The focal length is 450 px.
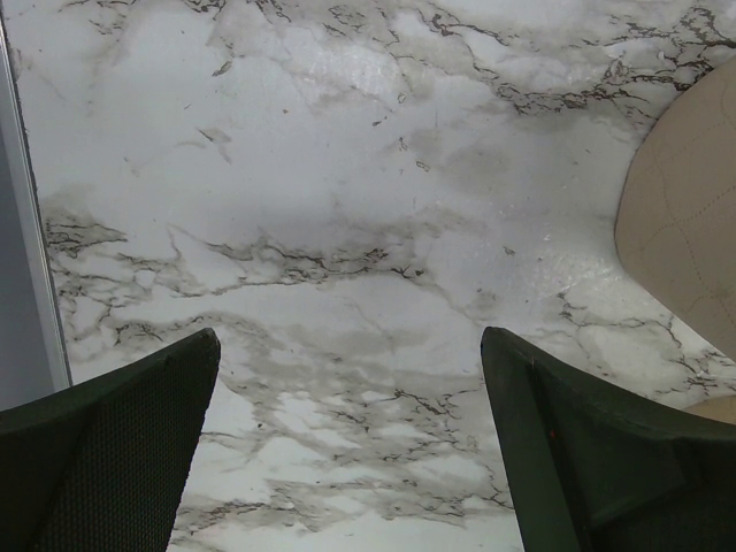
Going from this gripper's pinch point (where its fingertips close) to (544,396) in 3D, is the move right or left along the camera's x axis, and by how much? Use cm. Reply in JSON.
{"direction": "right", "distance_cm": 4.5}

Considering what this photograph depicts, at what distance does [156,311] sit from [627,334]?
0.228 metres

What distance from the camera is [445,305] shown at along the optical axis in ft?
0.694

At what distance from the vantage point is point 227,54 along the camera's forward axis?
0.180 m

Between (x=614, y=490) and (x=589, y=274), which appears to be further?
(x=589, y=274)

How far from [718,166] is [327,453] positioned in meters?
0.215

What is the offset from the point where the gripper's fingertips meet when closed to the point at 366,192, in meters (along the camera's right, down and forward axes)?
(0.005, -0.057, 0.046)

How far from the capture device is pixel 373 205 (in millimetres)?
197

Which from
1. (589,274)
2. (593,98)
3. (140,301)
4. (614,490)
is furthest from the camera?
(140,301)

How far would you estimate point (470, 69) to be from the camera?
176mm

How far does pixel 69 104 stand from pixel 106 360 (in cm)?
12.6

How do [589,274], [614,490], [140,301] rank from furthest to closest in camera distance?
[140,301] → [589,274] → [614,490]

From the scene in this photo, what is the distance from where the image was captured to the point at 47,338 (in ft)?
0.768

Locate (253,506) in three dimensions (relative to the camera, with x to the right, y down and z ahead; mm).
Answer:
(-70, 133, 266)

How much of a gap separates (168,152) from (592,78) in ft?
0.582

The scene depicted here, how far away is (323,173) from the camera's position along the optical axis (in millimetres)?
194

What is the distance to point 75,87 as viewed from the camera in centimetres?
18.8

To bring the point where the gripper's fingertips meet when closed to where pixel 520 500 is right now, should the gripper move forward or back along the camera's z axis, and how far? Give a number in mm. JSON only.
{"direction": "back", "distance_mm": 34}

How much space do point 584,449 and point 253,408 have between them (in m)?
0.192

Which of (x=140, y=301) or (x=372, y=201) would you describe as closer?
(x=372, y=201)

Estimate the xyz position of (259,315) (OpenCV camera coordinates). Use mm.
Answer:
(-55, 16, 220)

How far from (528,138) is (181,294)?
0.173 meters

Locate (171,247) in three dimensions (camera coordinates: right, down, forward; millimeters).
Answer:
(-94, -16, 211)

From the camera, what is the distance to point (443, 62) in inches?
6.91

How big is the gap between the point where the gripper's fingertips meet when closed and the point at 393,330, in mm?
71

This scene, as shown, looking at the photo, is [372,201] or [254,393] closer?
[372,201]

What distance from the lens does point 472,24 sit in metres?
0.170
